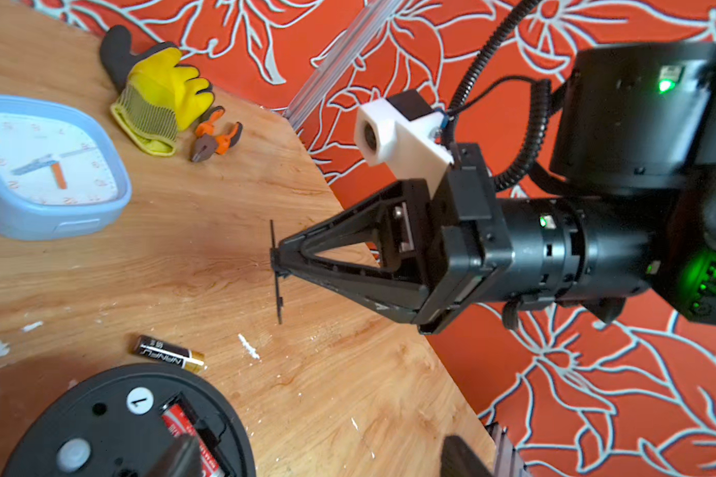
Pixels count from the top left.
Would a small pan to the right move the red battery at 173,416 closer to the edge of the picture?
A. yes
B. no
A
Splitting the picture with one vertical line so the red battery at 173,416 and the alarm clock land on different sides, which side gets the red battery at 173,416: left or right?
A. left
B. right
B
